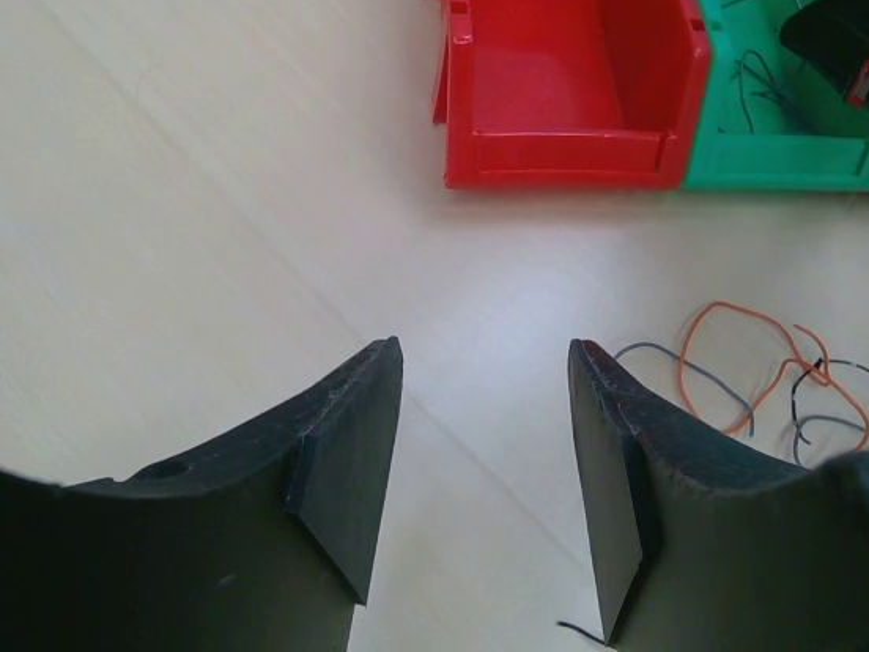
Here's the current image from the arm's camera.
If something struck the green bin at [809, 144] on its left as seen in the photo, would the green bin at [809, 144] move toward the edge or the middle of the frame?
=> the edge
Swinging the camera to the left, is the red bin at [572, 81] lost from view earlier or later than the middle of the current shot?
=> earlier
